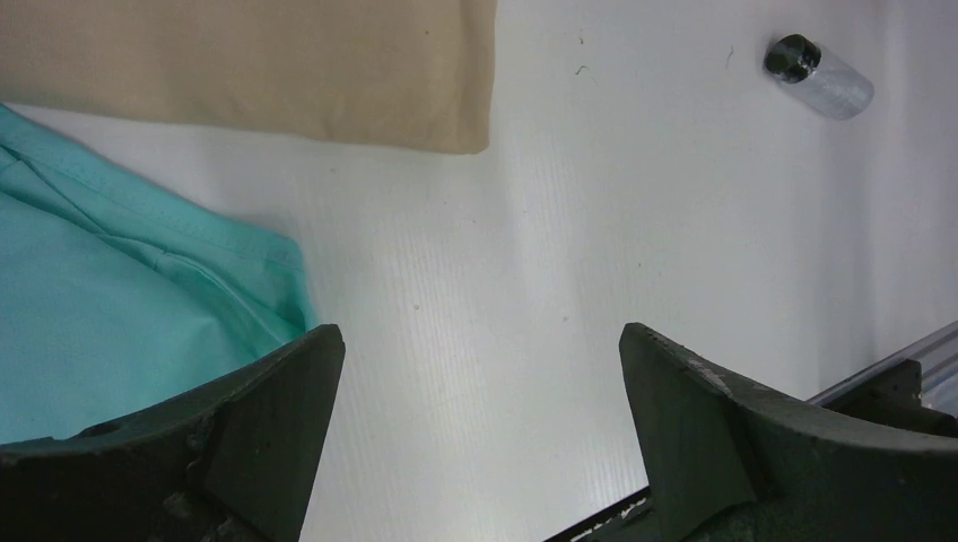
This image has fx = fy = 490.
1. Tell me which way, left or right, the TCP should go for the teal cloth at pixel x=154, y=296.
left
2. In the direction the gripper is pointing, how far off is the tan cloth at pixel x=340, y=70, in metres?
0.139
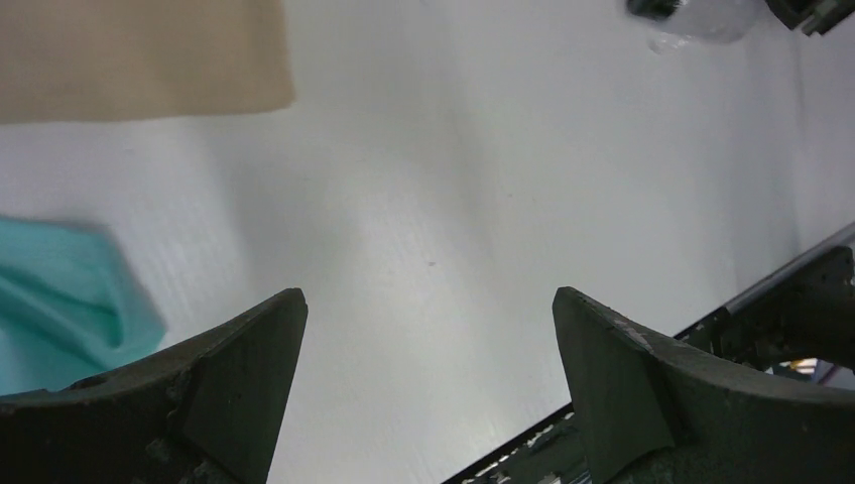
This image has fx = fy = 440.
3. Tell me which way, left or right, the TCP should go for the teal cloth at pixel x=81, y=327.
left
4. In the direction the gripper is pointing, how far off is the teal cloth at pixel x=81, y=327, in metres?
0.017
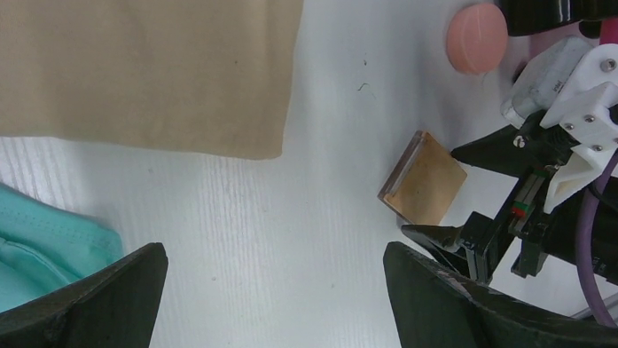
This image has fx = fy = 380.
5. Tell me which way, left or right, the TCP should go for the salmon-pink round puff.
right
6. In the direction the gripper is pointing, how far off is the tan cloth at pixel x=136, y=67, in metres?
0.107
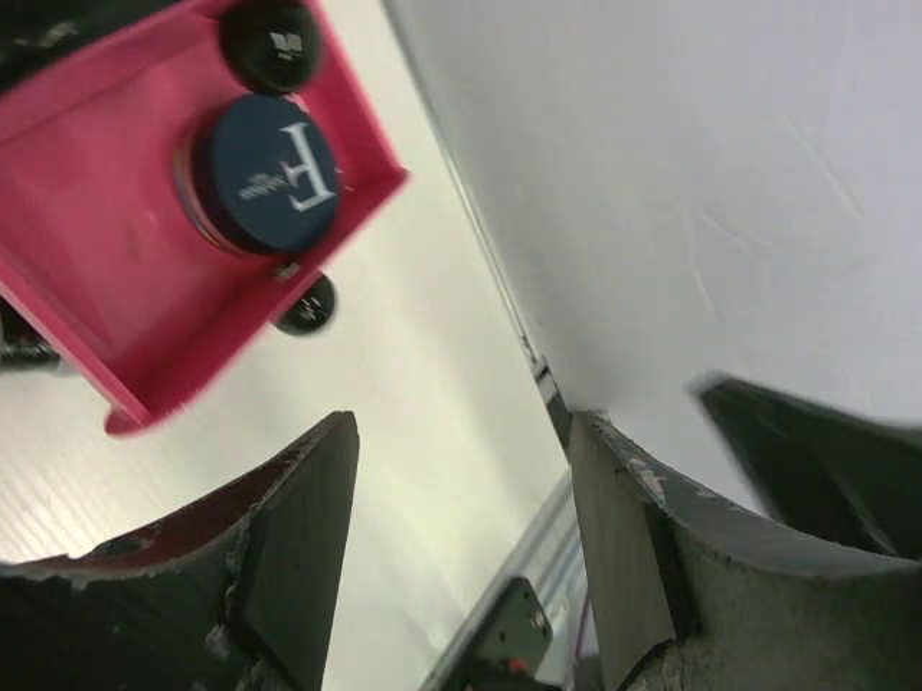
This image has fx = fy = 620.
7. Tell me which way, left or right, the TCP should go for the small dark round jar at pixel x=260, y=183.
left
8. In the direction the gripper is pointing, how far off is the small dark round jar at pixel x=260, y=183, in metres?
0.123
